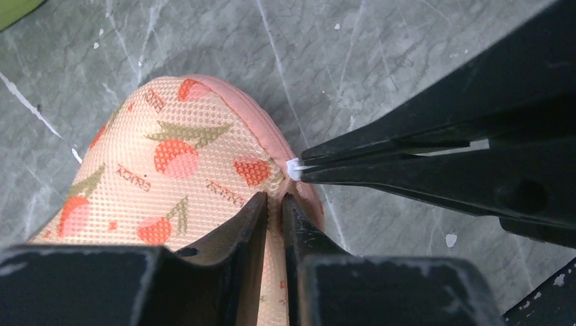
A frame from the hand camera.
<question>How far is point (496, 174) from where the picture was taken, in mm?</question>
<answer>69 millimeters</answer>
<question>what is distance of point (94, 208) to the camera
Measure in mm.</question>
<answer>168 millimeters</answer>
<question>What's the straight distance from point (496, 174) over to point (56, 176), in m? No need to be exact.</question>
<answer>0.28 meters</answer>
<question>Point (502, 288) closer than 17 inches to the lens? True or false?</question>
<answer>True</answer>
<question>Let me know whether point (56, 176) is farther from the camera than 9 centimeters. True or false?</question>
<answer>True</answer>
